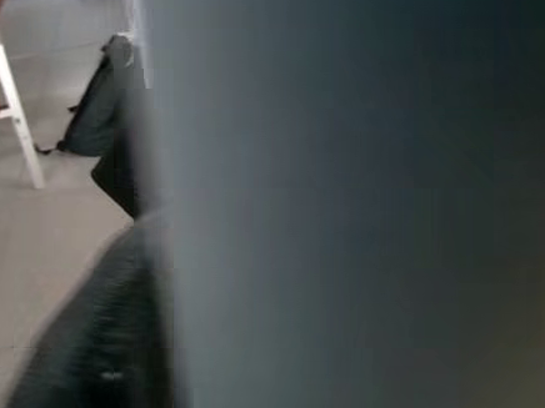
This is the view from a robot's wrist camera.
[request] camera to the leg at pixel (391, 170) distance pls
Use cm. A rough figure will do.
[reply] The camera is 5cm from the leg at pixel (391, 170).
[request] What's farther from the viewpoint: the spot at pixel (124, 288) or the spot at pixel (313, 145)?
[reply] Probably the spot at pixel (124, 288).
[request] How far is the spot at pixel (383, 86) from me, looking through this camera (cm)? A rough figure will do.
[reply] Somewhere near 5cm.
